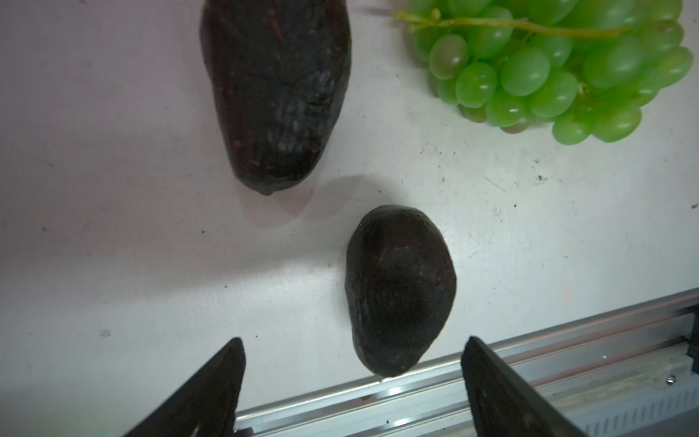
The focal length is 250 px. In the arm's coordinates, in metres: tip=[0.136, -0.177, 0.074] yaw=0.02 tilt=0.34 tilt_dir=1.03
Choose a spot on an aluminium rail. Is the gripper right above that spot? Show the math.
Aluminium rail: pixel (586, 337)
Going straight down, the gripper lands at: (329, 279)
Offset right in the picture ≈ 0.220 m
Offset up in the picture ≈ -0.067 m
Picture right, in the arm's axes = (cos(yaw), sin(yaw)) = (cos(0.02), sin(0.02)) = (1.000, 0.020)
Picture up, in the arm's axes = (-sin(yaw), cos(yaw)) = (-0.020, 1.000)
Move = offset right × picture right + offset up × picture up = 0.220 × (1.000, 0.020) + (-0.067) × (-0.020, 1.000) = (0.221, -0.063) m
Target = tip + move = (0.136, -0.177) + (0.221, -0.063) = (0.357, -0.240) m
Length of the move = √(0.221² + (-0.063)²) = 0.230 m
Lined up (within 0.02 m)? 0.230 ≥ 0.02, so no
